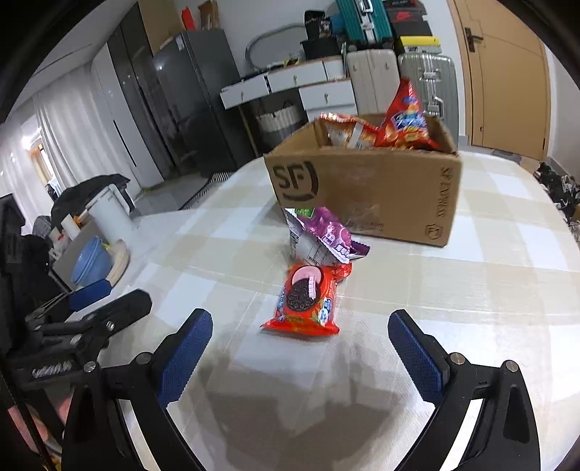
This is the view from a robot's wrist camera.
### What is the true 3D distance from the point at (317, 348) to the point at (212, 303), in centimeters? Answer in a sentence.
The point at (317, 348) and the point at (212, 303) sit about 15cm from each other.

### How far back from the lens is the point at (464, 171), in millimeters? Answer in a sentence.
The z-distance from the camera to the point at (464, 171) is 324mm.

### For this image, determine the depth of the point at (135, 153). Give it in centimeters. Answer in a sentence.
The point at (135, 153) lies at roughly 248cm from the camera.

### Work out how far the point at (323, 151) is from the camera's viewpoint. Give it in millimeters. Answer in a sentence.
In camera coordinates, the point at (323, 151) has a depth of 213mm.

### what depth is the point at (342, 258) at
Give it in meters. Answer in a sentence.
The z-distance from the camera to the point at (342, 258) is 0.20m.

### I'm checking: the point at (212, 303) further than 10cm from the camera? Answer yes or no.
yes

